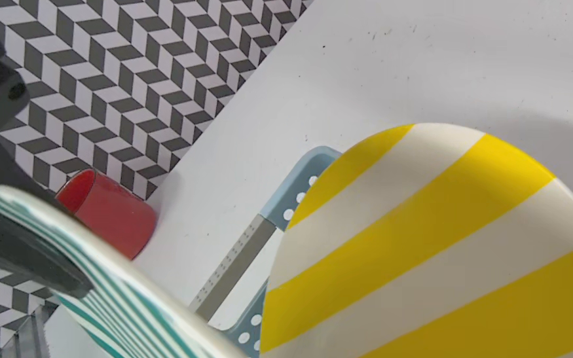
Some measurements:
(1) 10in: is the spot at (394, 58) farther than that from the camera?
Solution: Yep
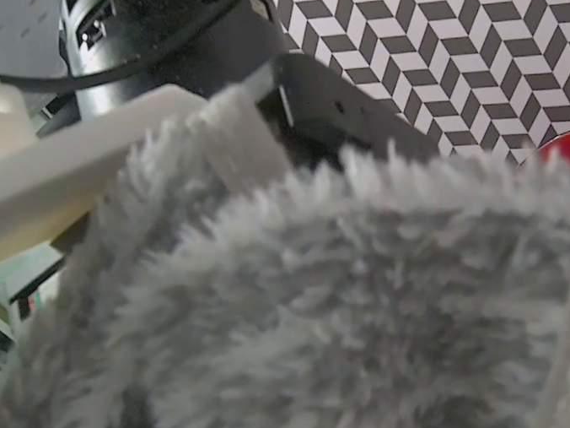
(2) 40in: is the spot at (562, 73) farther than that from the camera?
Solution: Nope
